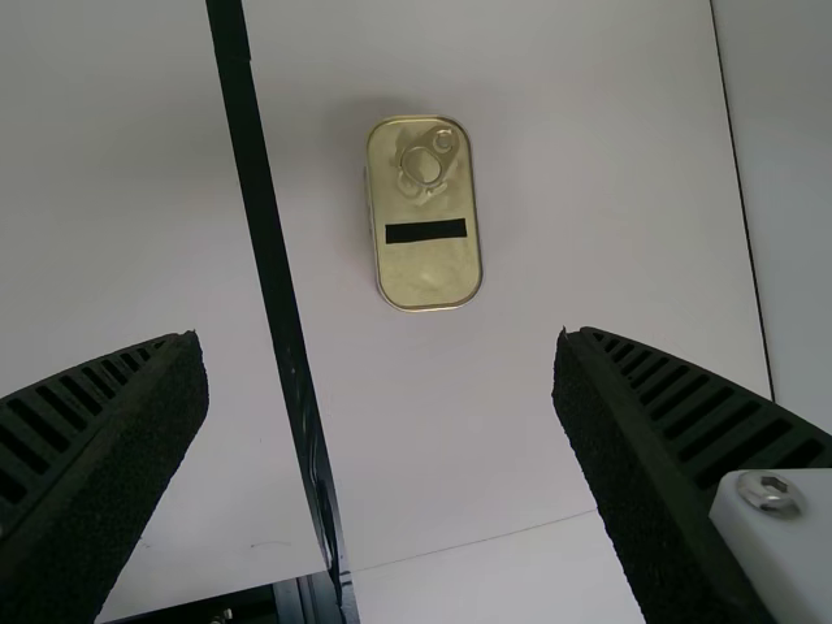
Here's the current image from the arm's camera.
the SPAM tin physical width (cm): 5.5
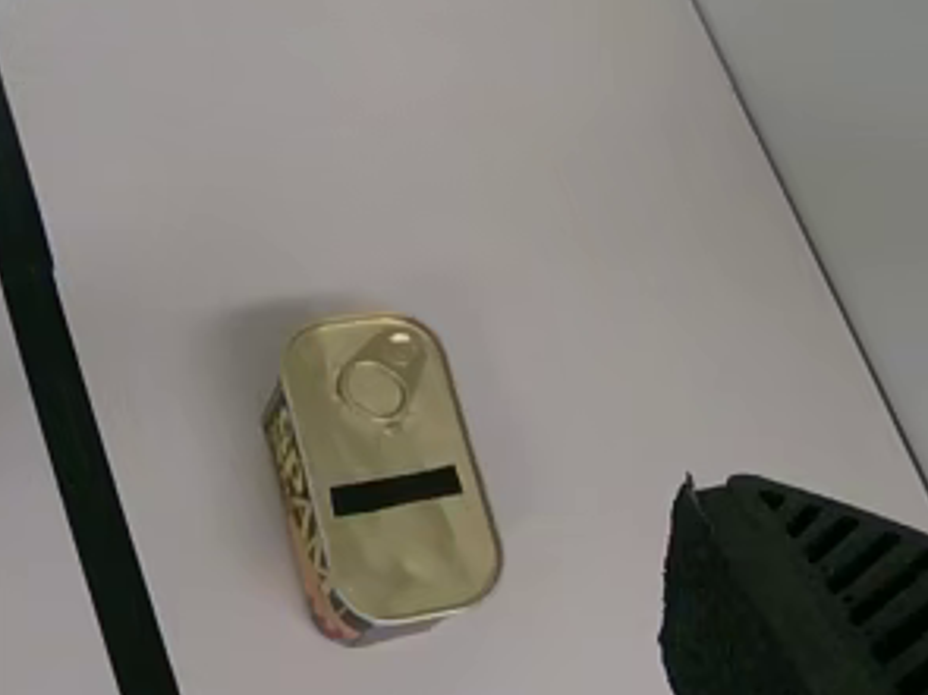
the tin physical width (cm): 6.4
